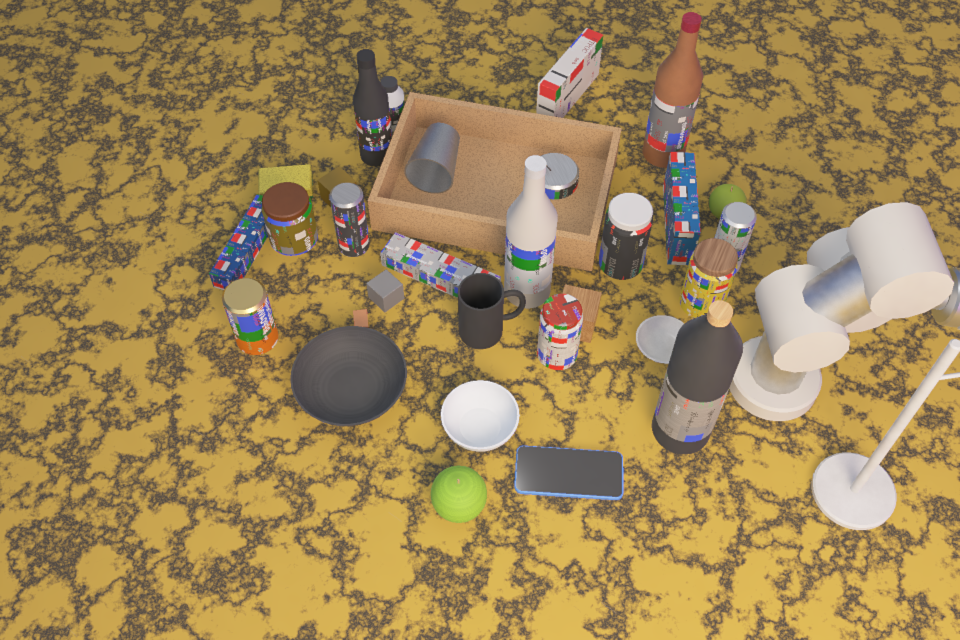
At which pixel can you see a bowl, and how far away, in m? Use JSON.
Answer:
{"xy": [348, 376], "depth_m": 1.613}

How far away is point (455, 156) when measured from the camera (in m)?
1.800

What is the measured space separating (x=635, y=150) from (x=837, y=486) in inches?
27.77

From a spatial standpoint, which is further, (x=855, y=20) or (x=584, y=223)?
(x=855, y=20)

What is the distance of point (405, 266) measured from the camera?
1.705 metres

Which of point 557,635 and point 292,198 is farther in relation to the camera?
point 292,198

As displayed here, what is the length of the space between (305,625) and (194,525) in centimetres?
22.2

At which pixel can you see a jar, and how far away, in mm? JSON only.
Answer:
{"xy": [708, 276], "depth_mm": 1584}

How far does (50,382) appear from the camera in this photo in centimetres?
161.1

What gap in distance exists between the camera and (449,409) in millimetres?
1560

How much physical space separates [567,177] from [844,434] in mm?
619

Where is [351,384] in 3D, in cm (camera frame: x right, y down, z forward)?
(-19.7, 9.9, 160.5)

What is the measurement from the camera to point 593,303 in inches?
63.96

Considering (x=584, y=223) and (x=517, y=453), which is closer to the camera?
(x=517, y=453)

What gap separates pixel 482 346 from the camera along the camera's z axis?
1640 mm

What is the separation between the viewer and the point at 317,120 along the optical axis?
192.5 centimetres

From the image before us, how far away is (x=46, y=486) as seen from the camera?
1.513 meters

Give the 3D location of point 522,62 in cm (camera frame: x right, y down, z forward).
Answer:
(8.2, -49.5, 201.3)

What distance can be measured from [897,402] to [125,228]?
1.284m
